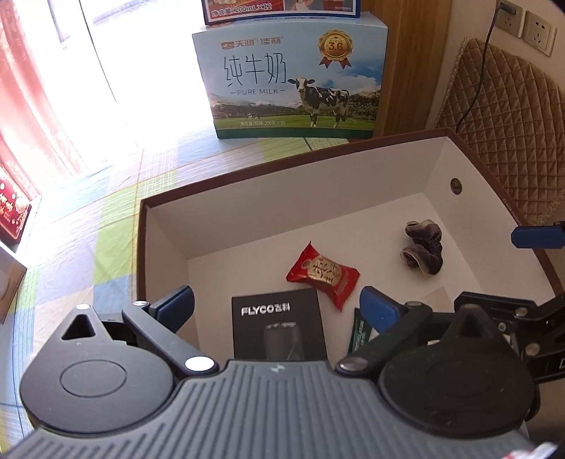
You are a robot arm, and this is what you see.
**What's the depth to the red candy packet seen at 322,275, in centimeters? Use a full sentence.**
In camera coordinates, the red candy packet seen at 322,275 has a depth of 25.8 cm.

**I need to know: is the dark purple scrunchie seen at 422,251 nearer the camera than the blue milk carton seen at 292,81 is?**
yes

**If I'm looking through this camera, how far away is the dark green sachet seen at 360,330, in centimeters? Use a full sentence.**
By my estimate, the dark green sachet seen at 360,330 is 24.1 cm from the camera.

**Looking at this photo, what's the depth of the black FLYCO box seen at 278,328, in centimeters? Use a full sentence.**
Looking through the camera, the black FLYCO box seen at 278,328 is about 21.7 cm away.

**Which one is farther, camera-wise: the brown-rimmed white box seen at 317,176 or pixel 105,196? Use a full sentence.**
Of the brown-rimmed white box seen at 317,176 and pixel 105,196, the camera is farther from pixel 105,196.

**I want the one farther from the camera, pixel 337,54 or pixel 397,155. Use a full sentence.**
Ranking pixel 337,54 and pixel 397,155 by depth, the farther comes out as pixel 337,54.

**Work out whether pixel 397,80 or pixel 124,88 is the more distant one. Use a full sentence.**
Of pixel 397,80 and pixel 124,88, the one with the larger depth is pixel 124,88.

